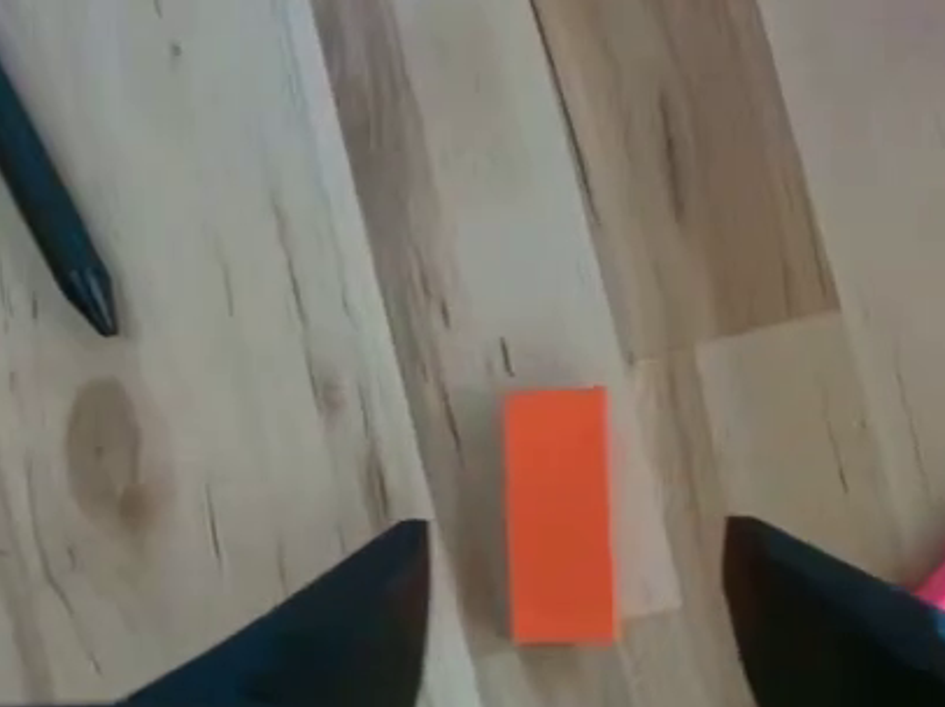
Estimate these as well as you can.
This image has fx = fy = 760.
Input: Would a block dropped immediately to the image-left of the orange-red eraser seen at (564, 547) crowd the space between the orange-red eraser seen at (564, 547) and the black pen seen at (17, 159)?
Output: Yes.
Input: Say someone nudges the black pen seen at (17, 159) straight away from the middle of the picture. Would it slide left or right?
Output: Left.
